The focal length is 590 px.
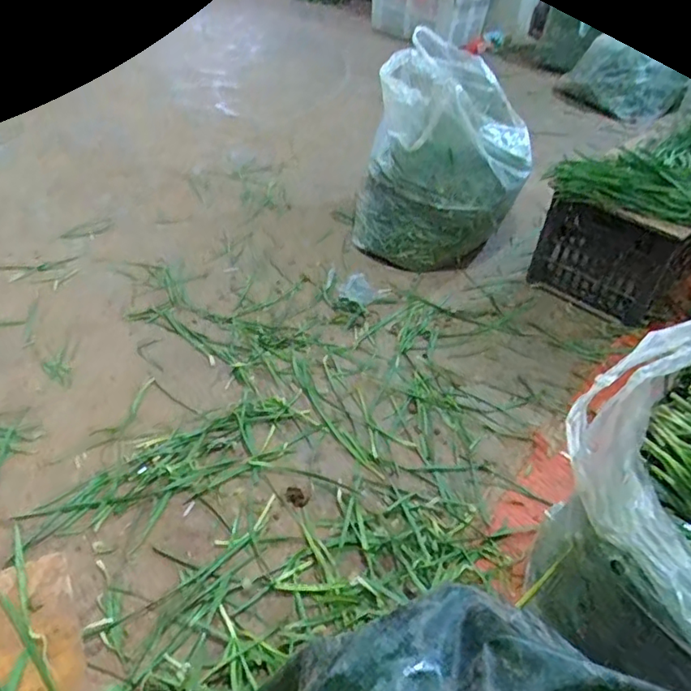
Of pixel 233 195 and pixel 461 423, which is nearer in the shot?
pixel 461 423

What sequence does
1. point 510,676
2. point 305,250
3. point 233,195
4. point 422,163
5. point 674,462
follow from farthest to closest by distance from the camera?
point 233,195 > point 305,250 > point 422,163 > point 674,462 > point 510,676

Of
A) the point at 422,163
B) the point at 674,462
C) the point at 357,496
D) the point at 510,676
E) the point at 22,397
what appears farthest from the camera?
the point at 422,163

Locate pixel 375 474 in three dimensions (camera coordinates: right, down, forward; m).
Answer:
(0.053, 0.234, 1.066)

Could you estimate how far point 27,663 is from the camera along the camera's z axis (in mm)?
470

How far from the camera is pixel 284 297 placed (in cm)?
145.0

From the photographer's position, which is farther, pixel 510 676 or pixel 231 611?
pixel 231 611

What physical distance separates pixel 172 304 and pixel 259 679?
865 millimetres

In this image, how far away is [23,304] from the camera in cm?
136.0

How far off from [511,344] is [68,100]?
2065 mm

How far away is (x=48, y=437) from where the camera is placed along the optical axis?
1.06 m

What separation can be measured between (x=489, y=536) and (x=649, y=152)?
0.98 m

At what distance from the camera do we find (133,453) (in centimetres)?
105.4

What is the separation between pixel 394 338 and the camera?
1355 mm

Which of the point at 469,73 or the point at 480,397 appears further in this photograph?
the point at 469,73

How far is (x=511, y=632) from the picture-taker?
1.520 feet

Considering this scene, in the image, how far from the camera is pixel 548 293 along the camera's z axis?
1.52 meters

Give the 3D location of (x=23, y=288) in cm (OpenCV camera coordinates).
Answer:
(-76.7, -13.6, 140.8)

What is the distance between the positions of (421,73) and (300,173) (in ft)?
1.81

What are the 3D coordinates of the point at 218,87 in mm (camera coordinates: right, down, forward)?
(-566, -1149, 2634)

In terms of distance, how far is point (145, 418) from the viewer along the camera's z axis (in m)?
1.12

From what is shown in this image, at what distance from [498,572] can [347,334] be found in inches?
24.30

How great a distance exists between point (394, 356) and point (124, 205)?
37.92 inches
